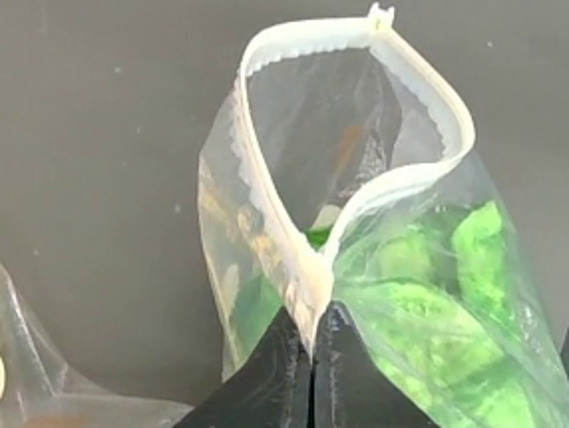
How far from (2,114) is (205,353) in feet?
0.494

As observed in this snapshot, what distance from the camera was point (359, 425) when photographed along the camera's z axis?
91mm

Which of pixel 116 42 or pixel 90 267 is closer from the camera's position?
pixel 90 267

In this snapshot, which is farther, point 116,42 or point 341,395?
point 116,42

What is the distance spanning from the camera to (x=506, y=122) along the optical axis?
404 mm

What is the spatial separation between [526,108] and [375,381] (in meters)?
0.332

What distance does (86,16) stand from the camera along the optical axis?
15.69 inches

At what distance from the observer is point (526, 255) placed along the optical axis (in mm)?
379

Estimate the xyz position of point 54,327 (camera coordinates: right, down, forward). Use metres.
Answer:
(-0.100, 0.050, 0.341)

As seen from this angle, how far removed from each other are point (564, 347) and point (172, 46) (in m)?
0.244

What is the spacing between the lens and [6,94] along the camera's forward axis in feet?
1.241

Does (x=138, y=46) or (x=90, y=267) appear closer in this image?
(x=90, y=267)

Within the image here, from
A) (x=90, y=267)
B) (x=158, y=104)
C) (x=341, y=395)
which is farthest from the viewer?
(x=158, y=104)

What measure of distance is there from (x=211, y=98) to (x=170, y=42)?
0.124 feet

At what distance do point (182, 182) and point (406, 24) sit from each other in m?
0.151

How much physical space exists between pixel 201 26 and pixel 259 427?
33.9cm

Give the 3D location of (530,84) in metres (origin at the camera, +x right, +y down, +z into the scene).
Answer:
(0.132, -0.069, 0.414)

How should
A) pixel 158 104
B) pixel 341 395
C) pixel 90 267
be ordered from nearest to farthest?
pixel 341 395 < pixel 90 267 < pixel 158 104

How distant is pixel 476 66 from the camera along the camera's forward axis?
41.4 centimetres

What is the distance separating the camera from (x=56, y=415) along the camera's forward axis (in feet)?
0.987

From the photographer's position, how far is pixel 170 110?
1.262 feet

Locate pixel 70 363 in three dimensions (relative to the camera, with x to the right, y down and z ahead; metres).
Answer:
(-0.092, 0.064, 0.336)

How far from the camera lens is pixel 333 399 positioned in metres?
0.100
